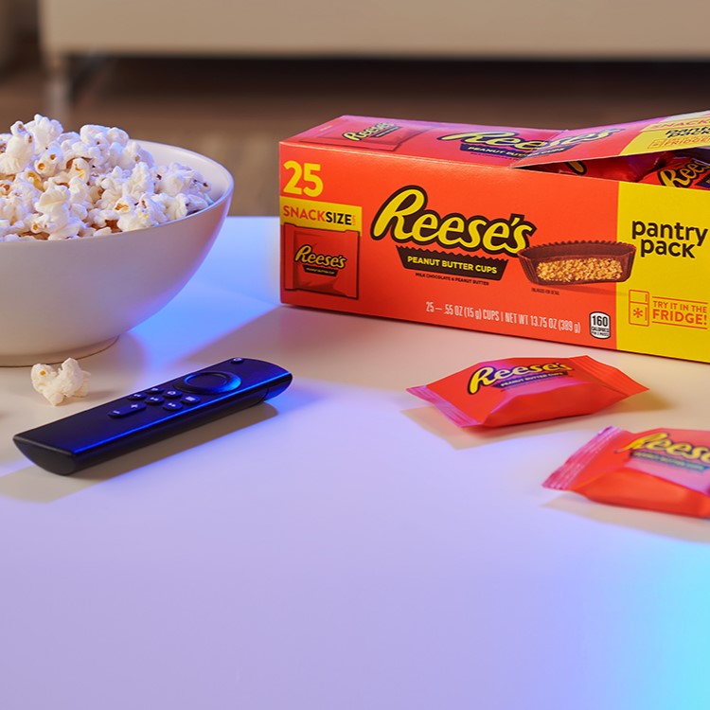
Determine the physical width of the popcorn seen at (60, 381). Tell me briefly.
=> About 0.022 meters, judging by the image.
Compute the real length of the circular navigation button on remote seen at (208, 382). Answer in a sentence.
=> I'd say 0.026 meters.
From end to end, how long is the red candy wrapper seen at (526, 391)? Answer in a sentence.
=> That's around 0.095 meters.
